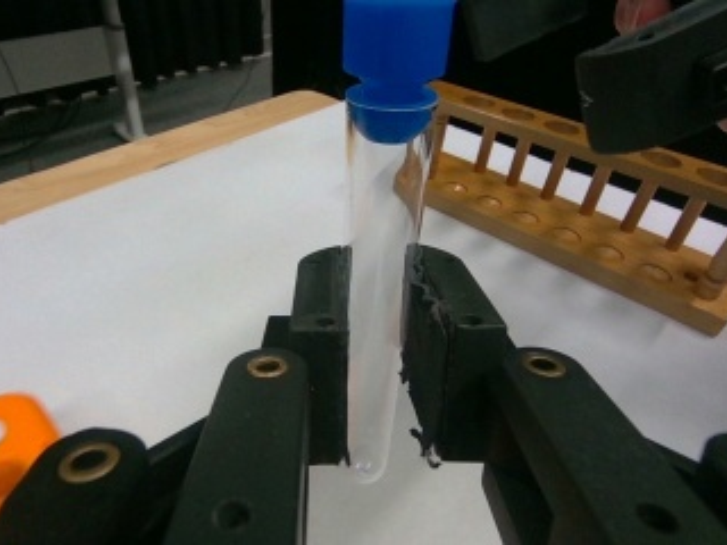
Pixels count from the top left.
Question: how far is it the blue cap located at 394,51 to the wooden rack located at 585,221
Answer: Approximately 0.355 metres

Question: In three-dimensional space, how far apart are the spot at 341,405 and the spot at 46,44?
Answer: Approximately 1.772 metres

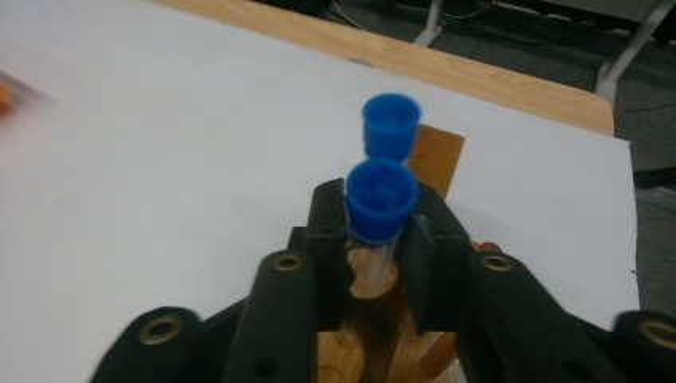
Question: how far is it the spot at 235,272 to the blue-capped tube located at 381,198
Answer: Approximately 0.140 metres

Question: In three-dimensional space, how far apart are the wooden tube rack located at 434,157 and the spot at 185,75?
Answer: Approximately 0.269 metres

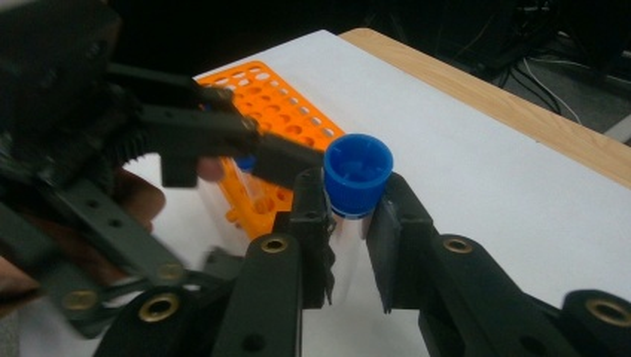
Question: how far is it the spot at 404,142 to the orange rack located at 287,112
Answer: Approximately 0.136 metres

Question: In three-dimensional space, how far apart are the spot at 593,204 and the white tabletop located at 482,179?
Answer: Approximately 0.095 metres

